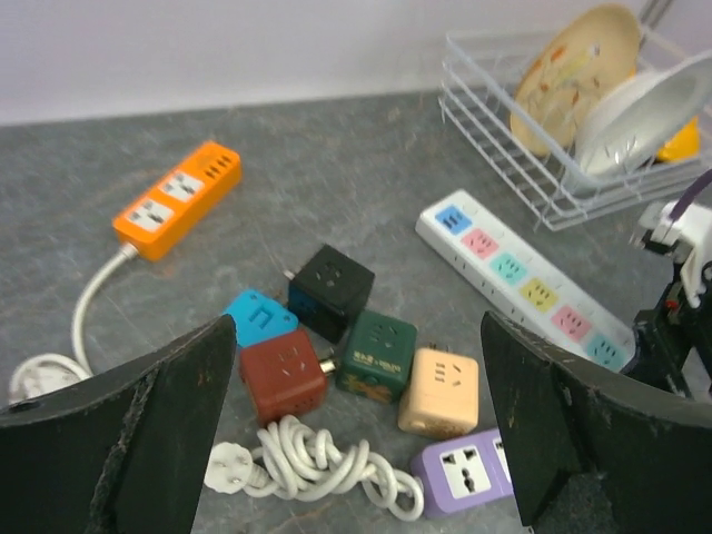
Q: how far the dark green cube adapter at (x=376, y=358) from gripper fingers
A: about 21.8 cm
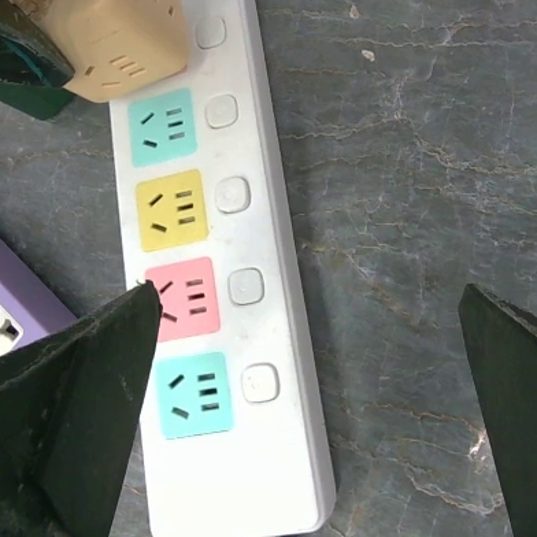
Q: how far the white power strip at (x=234, y=443) from gripper fingers
A: about 10.9 cm
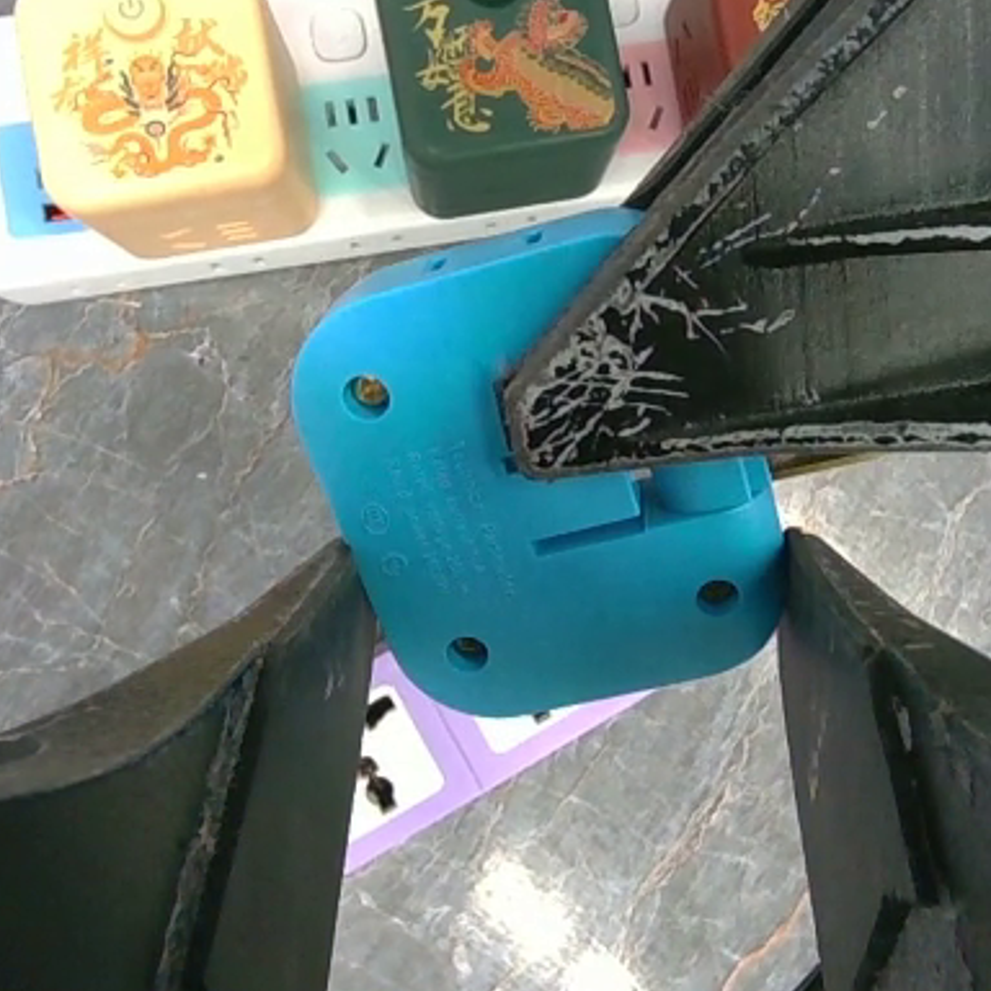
Q: how far the white power strip at (x=323, y=16) from gripper fingers
A: about 22.1 cm
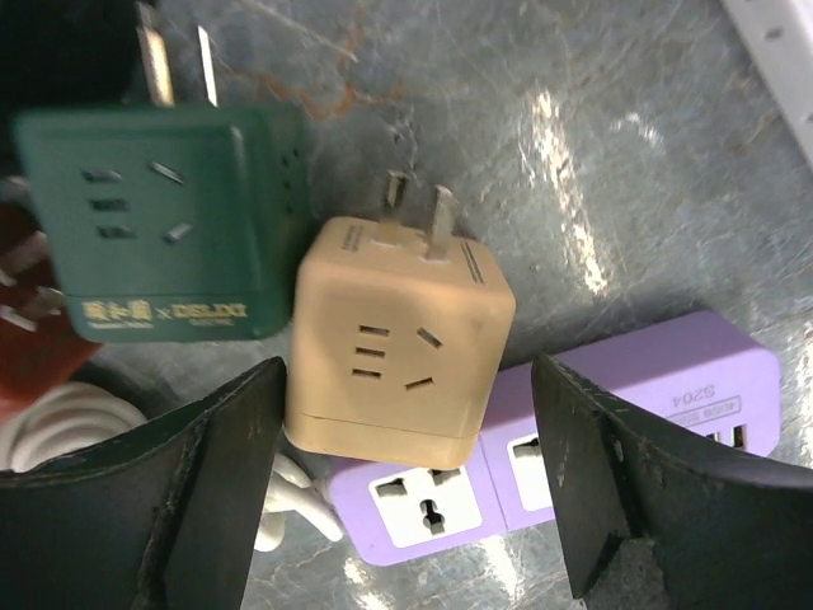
Q: how far the white power strip at (x=775, y=28) from gripper fingers
A: about 13.8 cm
